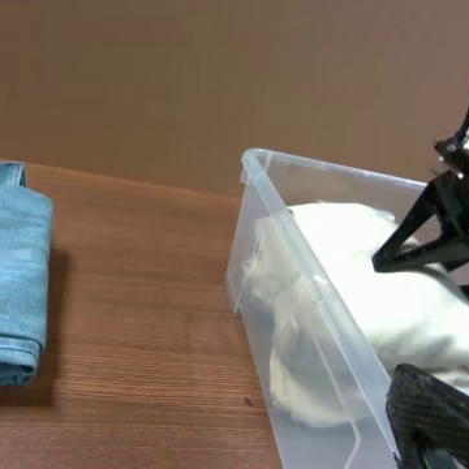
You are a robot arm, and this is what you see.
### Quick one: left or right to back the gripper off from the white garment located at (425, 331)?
left

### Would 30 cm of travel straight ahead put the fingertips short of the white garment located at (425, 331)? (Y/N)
N

